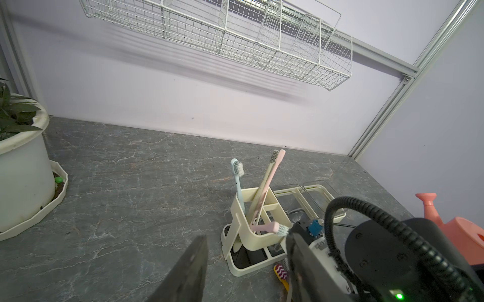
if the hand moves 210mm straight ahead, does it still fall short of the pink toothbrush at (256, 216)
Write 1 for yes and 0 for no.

0

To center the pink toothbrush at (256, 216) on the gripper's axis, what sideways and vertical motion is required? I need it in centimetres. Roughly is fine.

Go 2cm to the right and 12cm down.

